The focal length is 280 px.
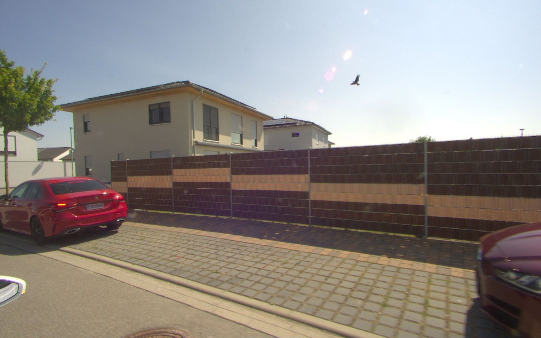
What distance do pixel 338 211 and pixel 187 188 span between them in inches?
200

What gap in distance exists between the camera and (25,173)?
2801 centimetres

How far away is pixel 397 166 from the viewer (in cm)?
572

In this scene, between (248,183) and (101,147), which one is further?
(101,147)

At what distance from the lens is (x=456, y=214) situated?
17.0 ft

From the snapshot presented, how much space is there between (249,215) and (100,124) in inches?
618

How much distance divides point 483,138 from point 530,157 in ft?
2.37

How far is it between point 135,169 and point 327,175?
296 inches

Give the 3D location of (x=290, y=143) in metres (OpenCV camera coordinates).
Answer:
(2.28, -3.35, 31.83)

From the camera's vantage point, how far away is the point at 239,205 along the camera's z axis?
801 cm

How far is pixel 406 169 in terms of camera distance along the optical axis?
18.5 ft

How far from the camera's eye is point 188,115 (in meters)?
15.6

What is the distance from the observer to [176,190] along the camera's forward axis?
939cm

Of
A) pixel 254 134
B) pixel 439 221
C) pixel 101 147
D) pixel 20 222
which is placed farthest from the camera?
pixel 254 134

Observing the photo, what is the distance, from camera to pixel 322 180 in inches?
261

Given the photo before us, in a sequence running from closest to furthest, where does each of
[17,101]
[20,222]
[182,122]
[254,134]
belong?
[20,222], [17,101], [182,122], [254,134]

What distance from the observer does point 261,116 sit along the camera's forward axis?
23336 millimetres

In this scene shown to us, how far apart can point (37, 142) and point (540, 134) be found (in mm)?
44602

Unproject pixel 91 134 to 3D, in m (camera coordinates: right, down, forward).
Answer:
(-12.20, -2.61, 18.82)

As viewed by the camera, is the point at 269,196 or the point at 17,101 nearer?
the point at 269,196

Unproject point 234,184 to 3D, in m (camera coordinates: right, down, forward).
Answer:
(-1.06, 0.29, 8.09)

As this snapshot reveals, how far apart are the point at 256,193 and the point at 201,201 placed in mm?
2085

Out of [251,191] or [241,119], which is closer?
[251,191]
